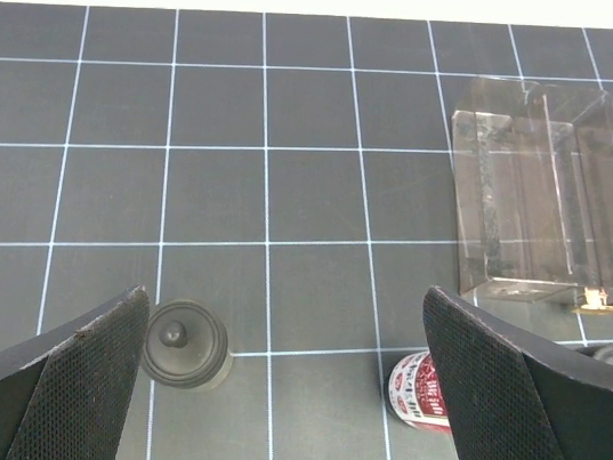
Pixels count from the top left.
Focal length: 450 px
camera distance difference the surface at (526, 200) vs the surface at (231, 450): 123 mm
